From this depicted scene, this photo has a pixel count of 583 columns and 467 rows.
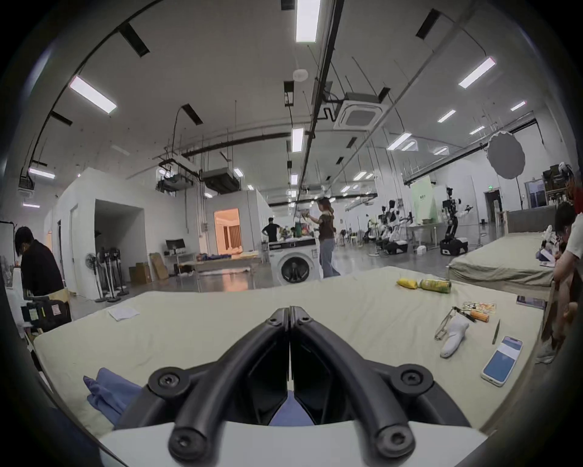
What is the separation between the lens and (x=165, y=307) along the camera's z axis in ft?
2.525

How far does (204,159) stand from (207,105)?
2745 mm

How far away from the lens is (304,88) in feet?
13.447

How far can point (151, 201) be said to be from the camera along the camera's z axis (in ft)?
14.878

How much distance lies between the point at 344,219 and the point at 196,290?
7288 millimetres

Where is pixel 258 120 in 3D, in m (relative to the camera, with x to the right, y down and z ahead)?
(-1.227, -4.172, 5.399)

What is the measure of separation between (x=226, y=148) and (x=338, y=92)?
17.345 ft

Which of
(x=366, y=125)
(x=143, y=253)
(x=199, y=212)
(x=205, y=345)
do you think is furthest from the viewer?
(x=199, y=212)

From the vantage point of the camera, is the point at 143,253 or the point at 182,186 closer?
the point at 143,253

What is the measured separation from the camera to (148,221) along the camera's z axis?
436.0 centimetres

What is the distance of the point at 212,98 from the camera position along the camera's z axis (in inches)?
149.64

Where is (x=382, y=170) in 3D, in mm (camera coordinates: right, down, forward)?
(3912, -2747, 6470)

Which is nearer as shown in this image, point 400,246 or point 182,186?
point 400,246

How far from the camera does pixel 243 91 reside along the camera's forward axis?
12.703ft

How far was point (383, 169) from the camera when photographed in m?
6.467

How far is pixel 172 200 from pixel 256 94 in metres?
4.899

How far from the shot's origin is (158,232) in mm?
4793

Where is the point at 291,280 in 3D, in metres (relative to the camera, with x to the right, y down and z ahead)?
(-0.011, 0.585, 2.137)

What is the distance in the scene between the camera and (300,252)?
2097 mm

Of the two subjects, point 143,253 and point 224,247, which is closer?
point 143,253

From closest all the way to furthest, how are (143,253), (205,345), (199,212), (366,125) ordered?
(205,345)
(366,125)
(143,253)
(199,212)

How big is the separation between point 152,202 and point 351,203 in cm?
866.7

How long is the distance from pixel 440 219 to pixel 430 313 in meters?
5.147
